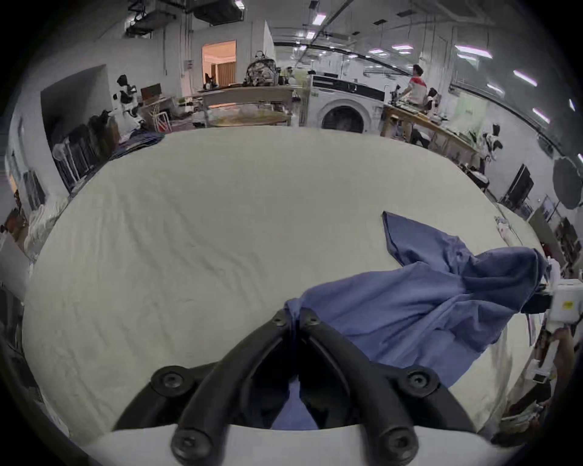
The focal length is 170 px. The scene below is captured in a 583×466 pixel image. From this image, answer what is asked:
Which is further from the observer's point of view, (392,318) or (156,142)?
(156,142)

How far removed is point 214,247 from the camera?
0.242 m

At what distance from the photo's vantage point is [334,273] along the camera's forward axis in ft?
0.769

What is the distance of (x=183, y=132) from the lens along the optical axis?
2.075 ft

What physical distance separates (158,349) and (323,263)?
25.1 centimetres

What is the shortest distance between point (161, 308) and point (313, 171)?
415 mm

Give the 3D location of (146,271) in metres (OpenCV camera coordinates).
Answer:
(-0.218, 0.058, 0.195)

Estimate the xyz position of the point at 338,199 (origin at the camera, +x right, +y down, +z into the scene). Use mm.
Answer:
(96, -69, 343)

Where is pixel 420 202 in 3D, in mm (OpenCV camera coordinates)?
(347, -84, 379)

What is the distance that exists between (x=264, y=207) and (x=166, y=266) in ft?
0.631

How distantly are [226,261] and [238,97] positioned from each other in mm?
1382

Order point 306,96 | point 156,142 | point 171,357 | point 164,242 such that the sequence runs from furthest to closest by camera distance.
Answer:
point 306,96
point 156,142
point 164,242
point 171,357

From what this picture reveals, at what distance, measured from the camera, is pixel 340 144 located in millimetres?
584

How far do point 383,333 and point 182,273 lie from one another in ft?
0.868

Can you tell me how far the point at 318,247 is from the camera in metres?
0.261

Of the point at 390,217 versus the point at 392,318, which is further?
the point at 390,217

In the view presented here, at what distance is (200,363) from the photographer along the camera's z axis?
5.50 inches

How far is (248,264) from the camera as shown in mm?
232

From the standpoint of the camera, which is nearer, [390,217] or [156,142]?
[390,217]

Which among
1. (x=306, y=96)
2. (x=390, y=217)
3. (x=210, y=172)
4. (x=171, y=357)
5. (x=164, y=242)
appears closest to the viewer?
(x=171, y=357)

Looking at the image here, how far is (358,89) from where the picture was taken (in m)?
0.900

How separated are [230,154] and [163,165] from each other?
0.212 metres

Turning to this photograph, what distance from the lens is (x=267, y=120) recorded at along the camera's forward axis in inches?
49.19
